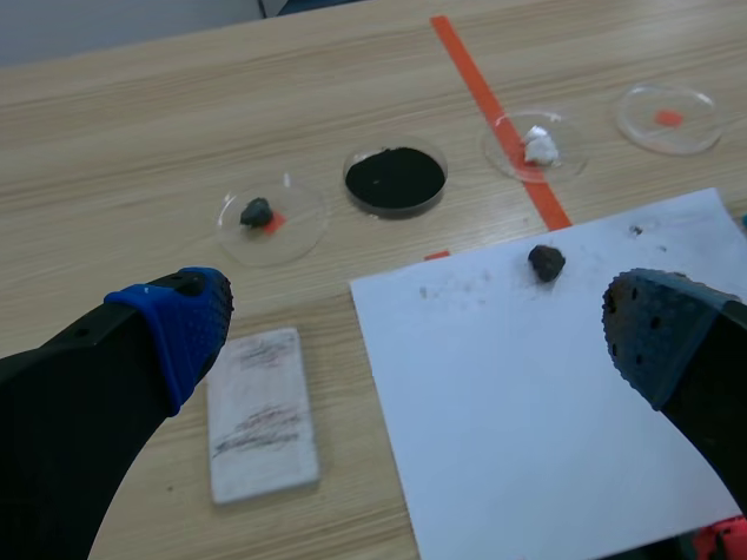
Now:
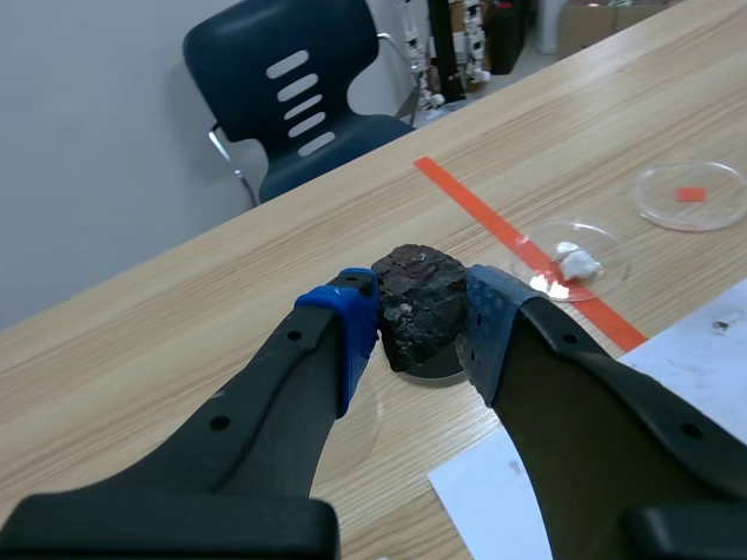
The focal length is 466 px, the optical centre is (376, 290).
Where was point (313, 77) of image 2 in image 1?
out of view
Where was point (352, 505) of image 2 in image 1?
[280, 289]
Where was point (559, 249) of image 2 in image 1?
[530, 133]
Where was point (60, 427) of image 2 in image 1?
[36, 172]
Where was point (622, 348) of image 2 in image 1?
[548, 227]
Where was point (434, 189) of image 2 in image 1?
[440, 49]
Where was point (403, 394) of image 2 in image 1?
[351, 216]
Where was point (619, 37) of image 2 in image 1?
out of view
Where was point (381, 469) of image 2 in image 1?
[313, 268]
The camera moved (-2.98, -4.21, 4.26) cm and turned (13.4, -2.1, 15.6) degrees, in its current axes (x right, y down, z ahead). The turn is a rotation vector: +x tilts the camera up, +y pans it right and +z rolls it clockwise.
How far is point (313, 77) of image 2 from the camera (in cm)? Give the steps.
Same point in image 1: out of view, so can't triangulate
Estimated depth ≈ 110.4 cm
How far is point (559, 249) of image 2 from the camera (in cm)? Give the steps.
Same point in image 1: (530, 133)
Lens distortion: small
Without the rotation = (530, 133) rotated by (-13.4, 2.1, -15.6) degrees = (508, 210)
Shift in x = 508 - 559 = -51 px
Pixels from centre = 508 - 376 = 132 px
Depth = (focal length · move right - pixels from centre · move ahead) / shift = (466 · (-2.98) - 132 · 4.26) / (-51) = (-1388.68 - 562.32) / (-51) = -1951 / (-51) = 38.3 cm
